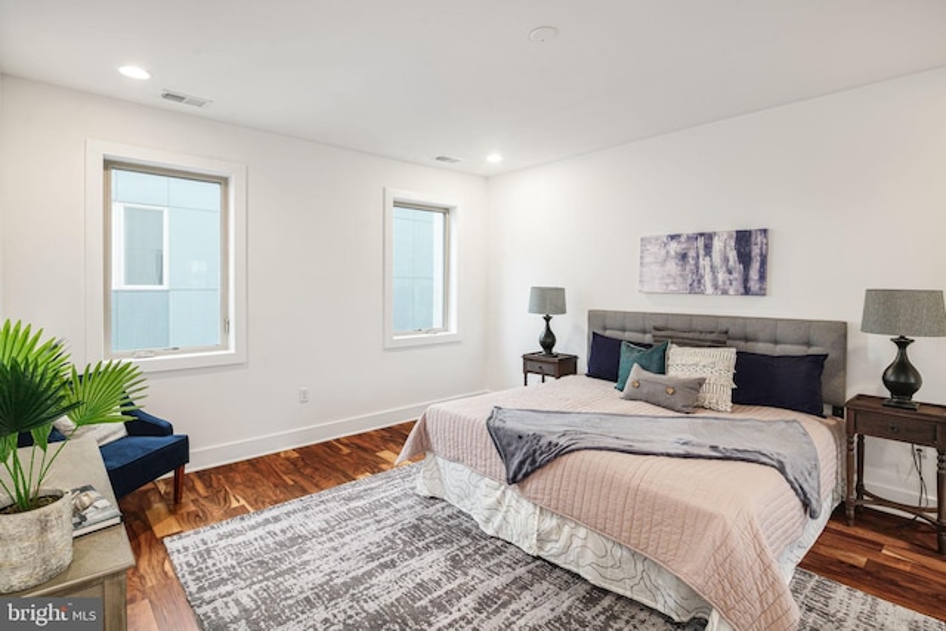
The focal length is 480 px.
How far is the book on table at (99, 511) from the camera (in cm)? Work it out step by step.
Edge pixels: (87, 485), (87, 534)
True size ≈ 14.1 cm
Size in the image = 534 - 485 = 49 px
Depth = focal length × true size / size in the image = 480 × 14.1 / 49 = 138.1 cm
